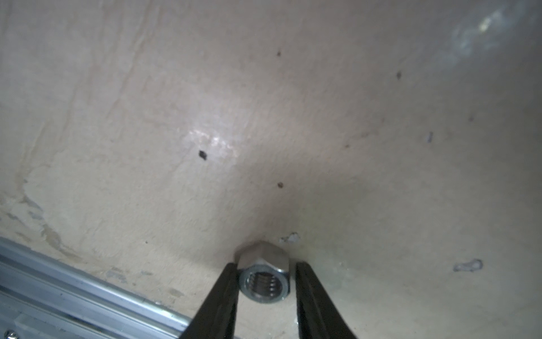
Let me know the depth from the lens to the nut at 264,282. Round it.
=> approx. 4 in
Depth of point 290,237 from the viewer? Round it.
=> approx. 4 in
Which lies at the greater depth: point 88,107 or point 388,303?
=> point 388,303
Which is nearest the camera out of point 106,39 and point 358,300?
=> point 106,39
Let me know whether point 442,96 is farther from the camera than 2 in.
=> yes
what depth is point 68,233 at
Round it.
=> approx. 4 in
